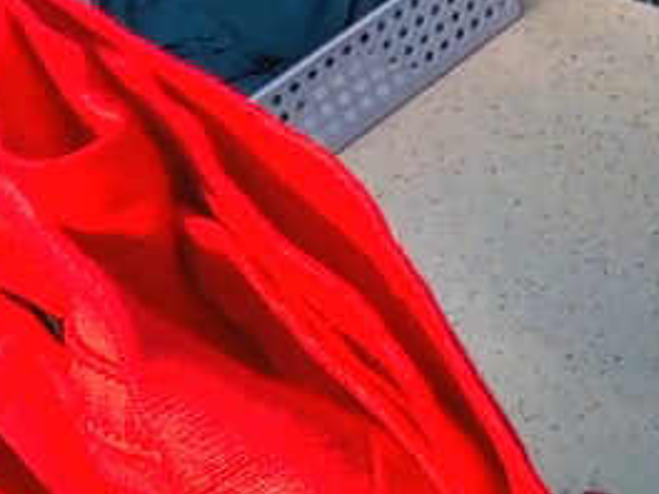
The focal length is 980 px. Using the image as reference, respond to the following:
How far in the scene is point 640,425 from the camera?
479 mm

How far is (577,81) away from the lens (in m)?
0.668

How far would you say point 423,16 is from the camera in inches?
26.61

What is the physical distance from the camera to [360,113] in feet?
2.260

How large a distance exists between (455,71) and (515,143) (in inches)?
3.81

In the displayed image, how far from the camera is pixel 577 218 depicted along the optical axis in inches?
23.03

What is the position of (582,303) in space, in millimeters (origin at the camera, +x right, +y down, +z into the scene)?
(144, 32, 542)

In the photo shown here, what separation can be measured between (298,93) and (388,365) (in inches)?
22.40

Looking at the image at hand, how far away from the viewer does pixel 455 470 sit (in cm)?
7.9

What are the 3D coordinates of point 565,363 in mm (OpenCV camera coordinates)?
(128, 63, 519)

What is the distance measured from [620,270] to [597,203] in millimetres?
57

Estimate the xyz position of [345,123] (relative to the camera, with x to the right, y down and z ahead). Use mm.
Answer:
(13, -84, 683)

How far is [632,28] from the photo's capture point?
0.686 metres

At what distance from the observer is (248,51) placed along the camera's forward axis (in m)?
0.722

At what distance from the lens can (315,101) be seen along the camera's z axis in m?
0.658
